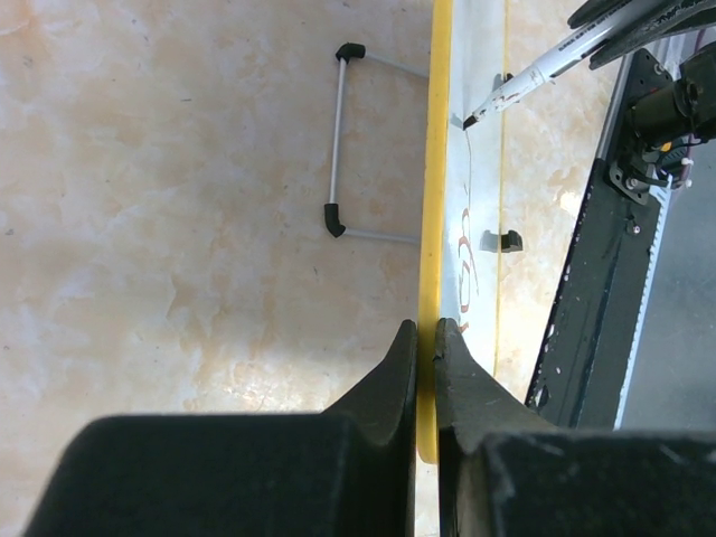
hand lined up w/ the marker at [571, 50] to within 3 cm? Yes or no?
No
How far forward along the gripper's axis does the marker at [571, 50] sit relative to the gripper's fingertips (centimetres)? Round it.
10
